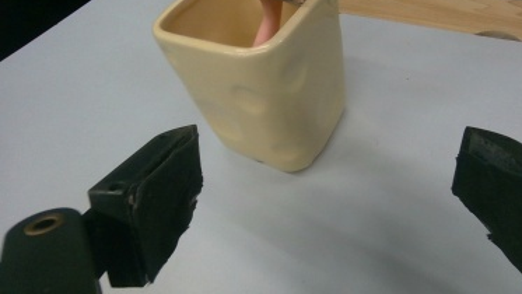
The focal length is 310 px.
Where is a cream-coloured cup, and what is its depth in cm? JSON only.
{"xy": [266, 88], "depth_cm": 14.6}
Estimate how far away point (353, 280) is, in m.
0.169
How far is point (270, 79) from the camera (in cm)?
14.3
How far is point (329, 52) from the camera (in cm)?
17.3
